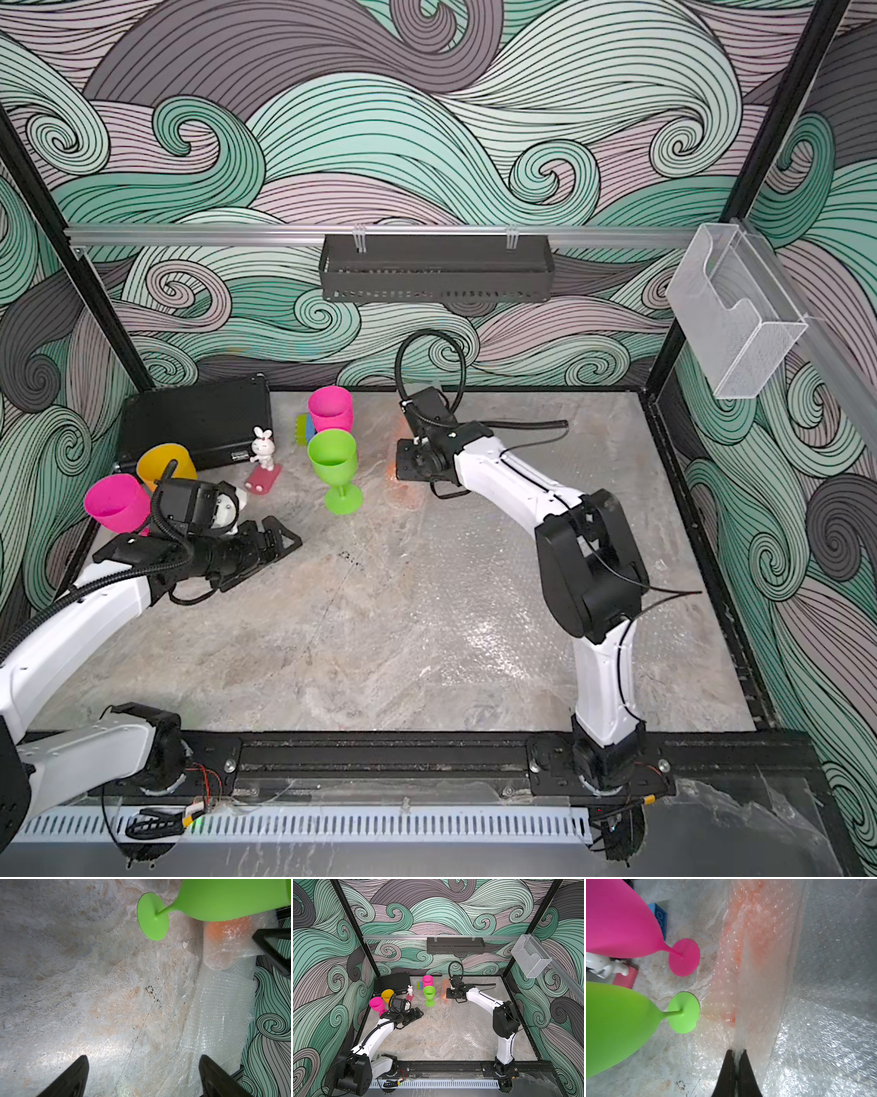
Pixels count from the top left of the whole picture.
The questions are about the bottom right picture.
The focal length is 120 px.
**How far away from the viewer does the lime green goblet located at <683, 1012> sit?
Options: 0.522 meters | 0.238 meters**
0.238 meters

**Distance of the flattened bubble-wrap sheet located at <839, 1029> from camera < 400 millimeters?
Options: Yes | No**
Yes

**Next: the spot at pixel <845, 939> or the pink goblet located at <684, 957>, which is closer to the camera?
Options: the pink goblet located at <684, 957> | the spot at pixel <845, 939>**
the spot at pixel <845, 939>

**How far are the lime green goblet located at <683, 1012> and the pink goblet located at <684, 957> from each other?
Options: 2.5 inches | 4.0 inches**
4.0 inches

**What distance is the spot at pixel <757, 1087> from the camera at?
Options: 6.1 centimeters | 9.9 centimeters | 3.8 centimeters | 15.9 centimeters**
6.1 centimeters

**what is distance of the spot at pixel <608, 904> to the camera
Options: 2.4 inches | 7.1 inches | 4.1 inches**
4.1 inches

